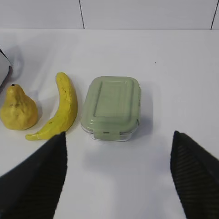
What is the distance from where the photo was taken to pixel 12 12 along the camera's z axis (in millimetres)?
715

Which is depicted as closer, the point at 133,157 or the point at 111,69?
the point at 133,157

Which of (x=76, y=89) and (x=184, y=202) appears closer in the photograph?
(x=184, y=202)

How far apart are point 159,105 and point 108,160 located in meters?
0.165

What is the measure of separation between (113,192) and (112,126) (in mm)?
106

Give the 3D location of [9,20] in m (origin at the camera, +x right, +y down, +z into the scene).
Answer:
(-0.323, -0.289, 0.736)

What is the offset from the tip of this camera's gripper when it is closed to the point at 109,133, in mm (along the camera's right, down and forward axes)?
(-4, 19, 261)

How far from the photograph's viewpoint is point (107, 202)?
0.360 metres

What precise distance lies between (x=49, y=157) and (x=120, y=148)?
331 mm

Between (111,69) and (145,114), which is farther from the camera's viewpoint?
(111,69)

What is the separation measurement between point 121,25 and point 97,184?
0.492m

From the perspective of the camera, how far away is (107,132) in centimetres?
38.2

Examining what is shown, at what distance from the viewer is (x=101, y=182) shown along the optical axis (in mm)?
381

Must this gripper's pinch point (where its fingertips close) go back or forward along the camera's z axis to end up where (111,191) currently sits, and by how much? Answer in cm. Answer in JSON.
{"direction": "forward", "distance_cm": 24.8}

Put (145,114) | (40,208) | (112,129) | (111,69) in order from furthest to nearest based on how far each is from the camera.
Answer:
(111,69), (145,114), (112,129), (40,208)

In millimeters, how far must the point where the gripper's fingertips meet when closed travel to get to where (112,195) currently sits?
271

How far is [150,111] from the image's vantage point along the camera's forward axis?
0.471 m

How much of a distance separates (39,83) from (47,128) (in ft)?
0.572

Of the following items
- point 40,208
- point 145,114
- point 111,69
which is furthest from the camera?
point 111,69

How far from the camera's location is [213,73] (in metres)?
0.530

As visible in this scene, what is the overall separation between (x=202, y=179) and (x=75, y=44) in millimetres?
625

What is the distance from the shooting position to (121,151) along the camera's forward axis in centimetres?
41.5

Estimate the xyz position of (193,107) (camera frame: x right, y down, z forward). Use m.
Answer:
(0.177, -0.003, 0.466)

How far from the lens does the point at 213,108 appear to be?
0.460 metres

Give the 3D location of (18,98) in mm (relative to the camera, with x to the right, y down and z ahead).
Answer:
(-170, -21, 432)

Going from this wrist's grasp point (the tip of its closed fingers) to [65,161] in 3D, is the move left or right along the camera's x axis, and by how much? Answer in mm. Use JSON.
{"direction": "left", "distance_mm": 28}

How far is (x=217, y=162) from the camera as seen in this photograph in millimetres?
87
